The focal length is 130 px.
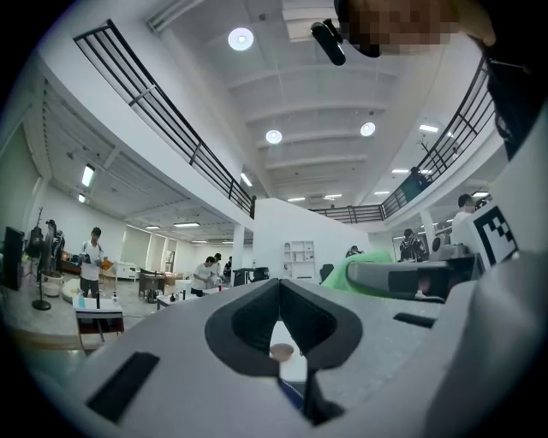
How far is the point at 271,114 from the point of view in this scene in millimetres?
3897

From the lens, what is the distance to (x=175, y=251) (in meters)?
5.665

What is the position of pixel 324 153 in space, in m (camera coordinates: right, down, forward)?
(2.285, -2.968, 5.580)

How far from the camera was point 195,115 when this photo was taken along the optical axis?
2297 millimetres

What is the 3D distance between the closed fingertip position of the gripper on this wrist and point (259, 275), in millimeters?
1895

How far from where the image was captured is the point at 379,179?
209.64 inches

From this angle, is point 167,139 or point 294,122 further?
point 294,122

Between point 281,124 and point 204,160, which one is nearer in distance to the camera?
point 204,160

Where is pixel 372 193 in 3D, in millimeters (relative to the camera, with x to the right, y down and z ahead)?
(6432, -1462, 7328)

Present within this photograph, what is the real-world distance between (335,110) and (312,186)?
4825 millimetres

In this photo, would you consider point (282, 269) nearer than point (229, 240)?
Yes

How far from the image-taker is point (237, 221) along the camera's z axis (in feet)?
11.927

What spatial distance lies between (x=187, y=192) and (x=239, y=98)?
12.158 feet

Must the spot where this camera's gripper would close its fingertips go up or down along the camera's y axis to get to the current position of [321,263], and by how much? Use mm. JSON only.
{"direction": "down", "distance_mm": 1431}

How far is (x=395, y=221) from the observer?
13.867ft

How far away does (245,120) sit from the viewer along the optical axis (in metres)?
4.089

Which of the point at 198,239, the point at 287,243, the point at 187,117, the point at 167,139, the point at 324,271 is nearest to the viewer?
the point at 167,139

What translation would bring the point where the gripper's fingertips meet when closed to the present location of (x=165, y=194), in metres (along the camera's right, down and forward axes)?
(-2.609, -0.552, 2.363)

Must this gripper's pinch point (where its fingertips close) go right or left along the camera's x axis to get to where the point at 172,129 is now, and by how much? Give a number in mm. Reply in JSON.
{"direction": "left", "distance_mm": 1847}

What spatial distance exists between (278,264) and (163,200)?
3.782 meters

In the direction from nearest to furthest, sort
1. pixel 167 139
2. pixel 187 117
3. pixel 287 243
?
1. pixel 167 139
2. pixel 187 117
3. pixel 287 243

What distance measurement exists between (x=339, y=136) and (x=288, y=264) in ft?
17.862

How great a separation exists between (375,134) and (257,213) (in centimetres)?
616.3

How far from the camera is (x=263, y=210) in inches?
192.25

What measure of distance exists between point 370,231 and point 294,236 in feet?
12.005

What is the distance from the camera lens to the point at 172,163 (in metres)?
1.613

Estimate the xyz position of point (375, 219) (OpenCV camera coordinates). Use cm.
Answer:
(472.1, 17.8, 523.7)
